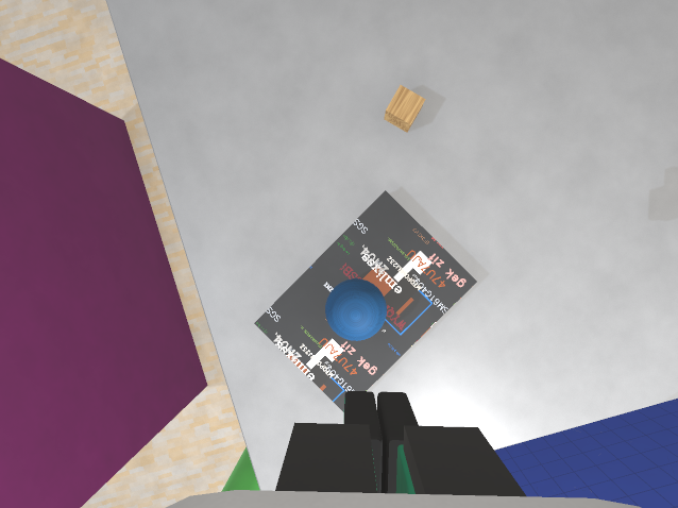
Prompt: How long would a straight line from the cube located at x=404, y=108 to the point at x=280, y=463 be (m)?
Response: 0.388 metres

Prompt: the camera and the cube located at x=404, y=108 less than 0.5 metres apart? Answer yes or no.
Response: yes

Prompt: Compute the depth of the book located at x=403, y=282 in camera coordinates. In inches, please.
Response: 14.8 inches

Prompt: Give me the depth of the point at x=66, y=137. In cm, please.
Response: 80.9 centimetres

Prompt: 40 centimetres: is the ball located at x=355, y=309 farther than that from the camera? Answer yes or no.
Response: no

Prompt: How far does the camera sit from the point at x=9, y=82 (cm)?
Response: 70.3 centimetres

